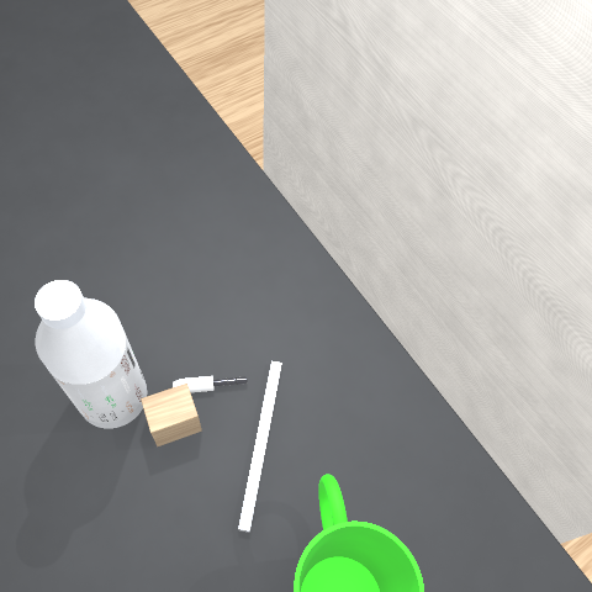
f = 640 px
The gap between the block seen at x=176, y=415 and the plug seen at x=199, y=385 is 0.004 m.
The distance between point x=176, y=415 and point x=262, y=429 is 0.077 m.
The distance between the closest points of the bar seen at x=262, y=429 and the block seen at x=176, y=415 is 0.048 m.
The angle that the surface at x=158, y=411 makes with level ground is 0°.
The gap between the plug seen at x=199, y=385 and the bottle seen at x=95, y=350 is 0.024 m.
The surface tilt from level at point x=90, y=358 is 63°.
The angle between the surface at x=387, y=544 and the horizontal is 87°.
